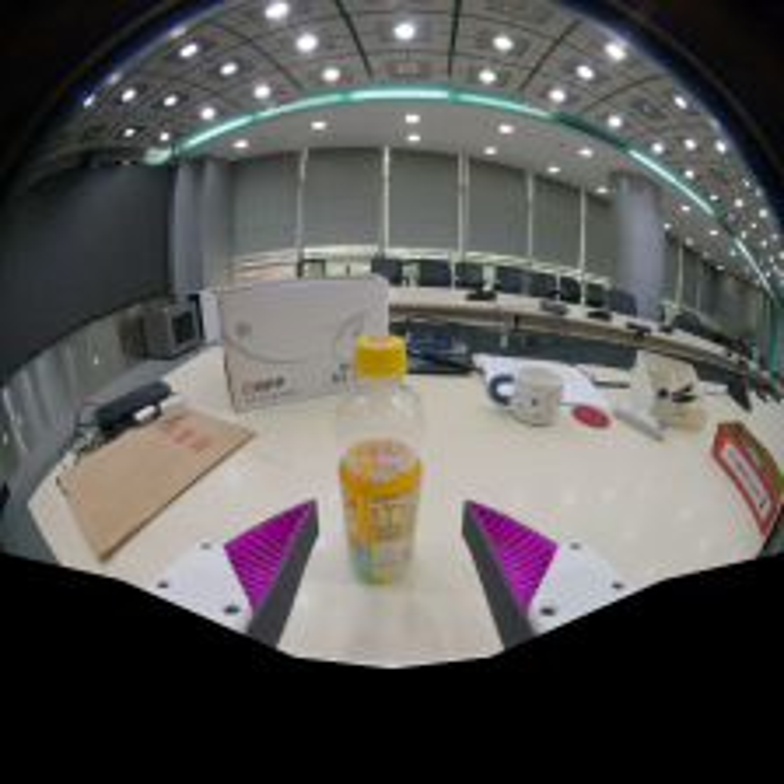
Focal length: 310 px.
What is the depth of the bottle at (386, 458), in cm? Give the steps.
Real size ~ 5.0 cm
Endpoints: (341, 458), (418, 458)
Apparent size = 418 - 341 = 77 px
Distance = focal length * real size / apparent size = 310 * 5.0 / 77 = 20.1 cm
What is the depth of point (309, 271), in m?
4.637
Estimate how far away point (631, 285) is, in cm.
324.2
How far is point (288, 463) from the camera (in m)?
0.398
